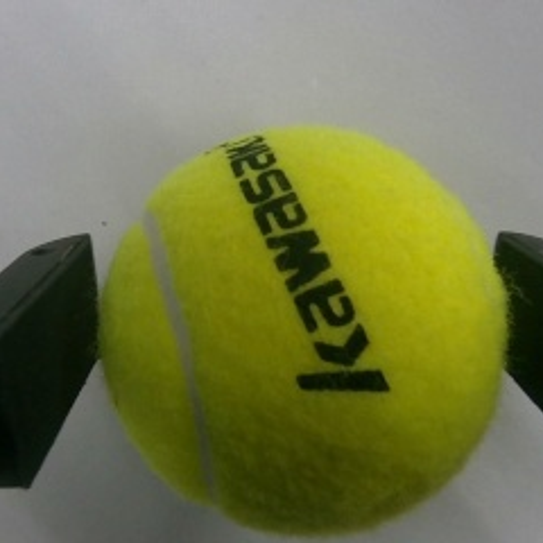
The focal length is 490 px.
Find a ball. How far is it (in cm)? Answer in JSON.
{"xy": [299, 329], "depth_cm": 6.5}
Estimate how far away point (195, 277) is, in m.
0.07
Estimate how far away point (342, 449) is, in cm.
6.4
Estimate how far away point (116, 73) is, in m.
0.12
